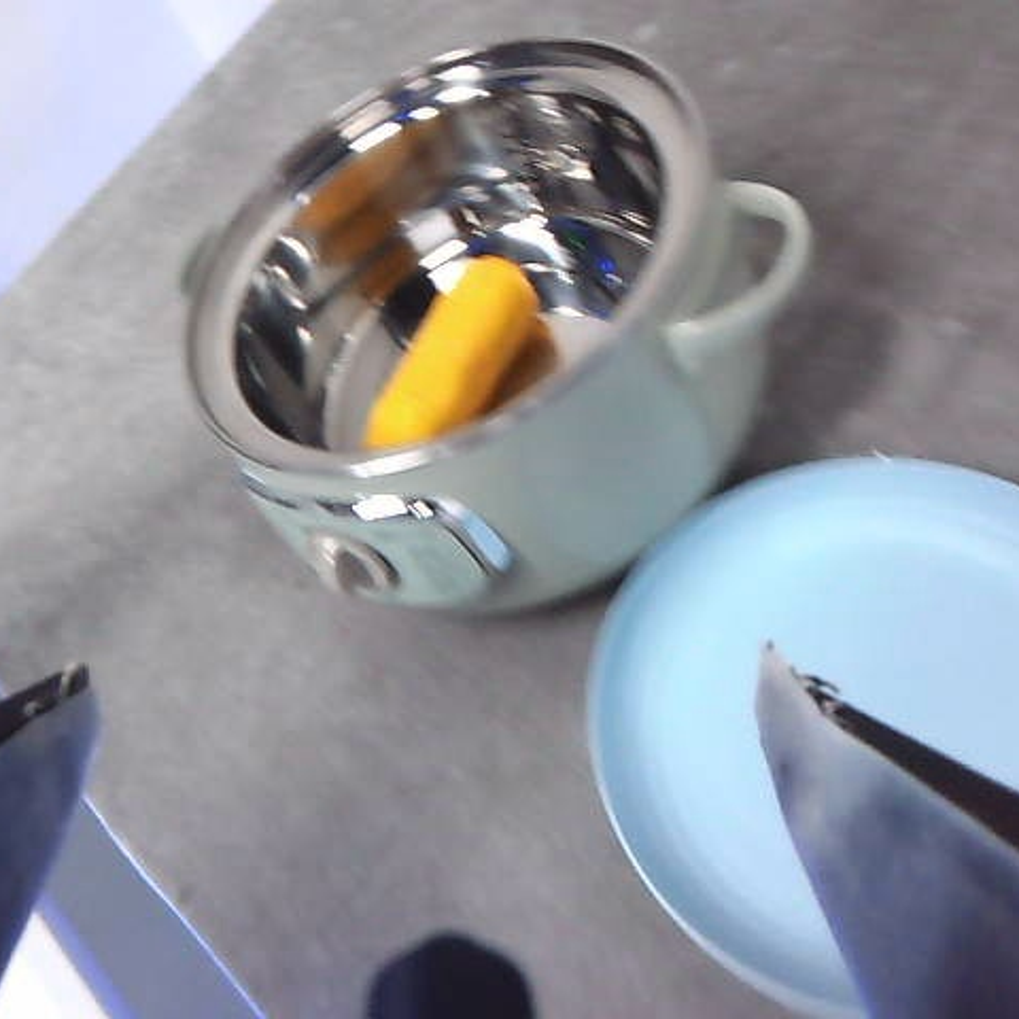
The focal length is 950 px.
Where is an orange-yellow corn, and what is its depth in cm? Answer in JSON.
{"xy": [459, 351], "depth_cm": 42.9}
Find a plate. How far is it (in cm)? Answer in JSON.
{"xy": [843, 640], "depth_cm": 37.1}
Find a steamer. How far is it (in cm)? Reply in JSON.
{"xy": [589, 499], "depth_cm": 36.7}
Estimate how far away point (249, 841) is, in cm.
44.2
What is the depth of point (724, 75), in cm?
57.9
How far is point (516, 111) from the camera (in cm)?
43.8
